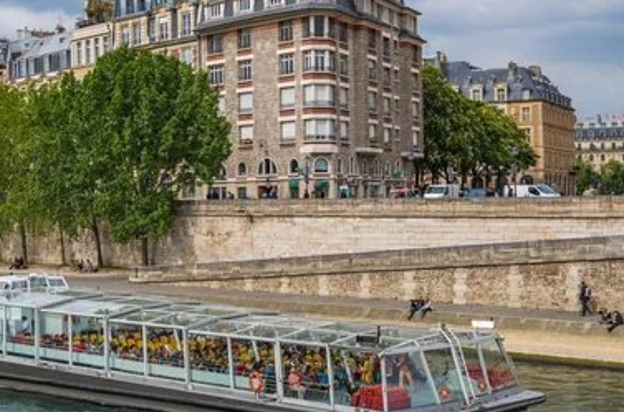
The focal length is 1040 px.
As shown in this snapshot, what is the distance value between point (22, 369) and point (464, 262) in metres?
16.2

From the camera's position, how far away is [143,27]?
232ft

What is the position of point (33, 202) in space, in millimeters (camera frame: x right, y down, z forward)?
(-14392, -167, 54056)

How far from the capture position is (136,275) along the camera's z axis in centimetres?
4735

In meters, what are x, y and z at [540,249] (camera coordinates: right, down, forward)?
(7.70, 1.45, 34.89)

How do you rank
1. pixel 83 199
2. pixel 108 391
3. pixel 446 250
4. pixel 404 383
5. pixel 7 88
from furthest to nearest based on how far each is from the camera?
1. pixel 7 88
2. pixel 83 199
3. pixel 446 250
4. pixel 108 391
5. pixel 404 383

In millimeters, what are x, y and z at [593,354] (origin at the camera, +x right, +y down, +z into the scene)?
(8234, 4358, 30205)

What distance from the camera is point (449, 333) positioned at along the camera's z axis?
22.3 meters

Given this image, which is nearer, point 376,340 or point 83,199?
point 376,340

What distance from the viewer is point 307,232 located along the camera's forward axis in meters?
46.7

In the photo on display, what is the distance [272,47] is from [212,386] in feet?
124

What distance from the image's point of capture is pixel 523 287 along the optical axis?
116 feet

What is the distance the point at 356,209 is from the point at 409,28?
26809 millimetres

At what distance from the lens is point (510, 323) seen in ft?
106

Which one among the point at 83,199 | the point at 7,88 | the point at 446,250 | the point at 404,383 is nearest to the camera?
the point at 404,383

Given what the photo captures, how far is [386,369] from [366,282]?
58.8ft

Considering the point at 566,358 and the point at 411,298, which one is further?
the point at 411,298

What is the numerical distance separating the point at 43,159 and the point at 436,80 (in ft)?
113

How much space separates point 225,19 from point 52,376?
125 ft

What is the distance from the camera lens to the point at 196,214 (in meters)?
51.8

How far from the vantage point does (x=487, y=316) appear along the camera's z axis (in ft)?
109

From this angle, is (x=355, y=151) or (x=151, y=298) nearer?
(x=151, y=298)

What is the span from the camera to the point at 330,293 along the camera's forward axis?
1587 inches
